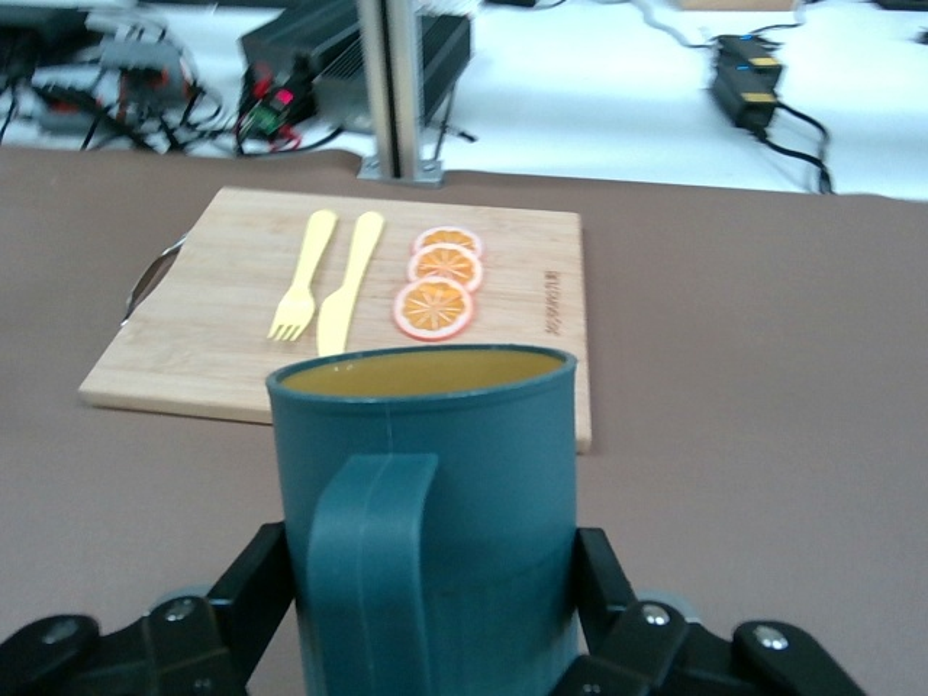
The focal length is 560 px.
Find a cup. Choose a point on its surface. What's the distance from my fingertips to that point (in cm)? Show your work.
Where the fingertips would meet: pixel (433, 566), depth ≈ 16.4 cm
Cup: pixel (427, 463), depth ≈ 10.6 cm
Ahead = object depth − fingertip depth = 10.6 − 16.4 = -5.8 cm
Right of the fingertips ≈ 0.3 cm
Down from the fingertips ≈ -4.2 cm
Straight-line distance = √(ahead² + right² + down²) = √((-5.8)² + 0.3² + (-4.2)²) = 7.2 cm
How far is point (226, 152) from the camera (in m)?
0.601
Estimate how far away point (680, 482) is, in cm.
34.1
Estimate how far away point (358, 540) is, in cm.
9.3
